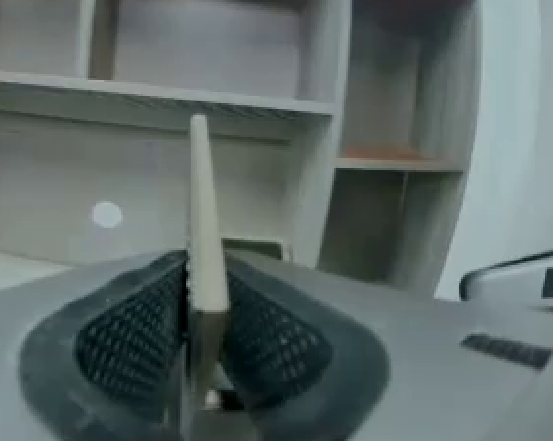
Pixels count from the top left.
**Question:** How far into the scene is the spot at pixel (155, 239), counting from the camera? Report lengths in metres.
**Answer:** 0.465

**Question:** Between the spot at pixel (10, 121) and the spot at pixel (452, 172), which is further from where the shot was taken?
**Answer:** spot at pixel (452, 172)

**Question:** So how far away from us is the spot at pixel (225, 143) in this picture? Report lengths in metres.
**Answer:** 0.430

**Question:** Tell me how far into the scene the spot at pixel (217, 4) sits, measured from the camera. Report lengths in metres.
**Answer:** 0.332

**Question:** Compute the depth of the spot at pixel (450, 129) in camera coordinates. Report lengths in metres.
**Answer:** 0.458

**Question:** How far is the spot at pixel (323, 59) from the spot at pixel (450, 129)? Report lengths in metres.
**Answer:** 0.259

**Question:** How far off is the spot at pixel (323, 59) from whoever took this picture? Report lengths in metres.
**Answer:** 0.337

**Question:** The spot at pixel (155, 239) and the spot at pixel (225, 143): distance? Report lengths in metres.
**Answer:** 0.194

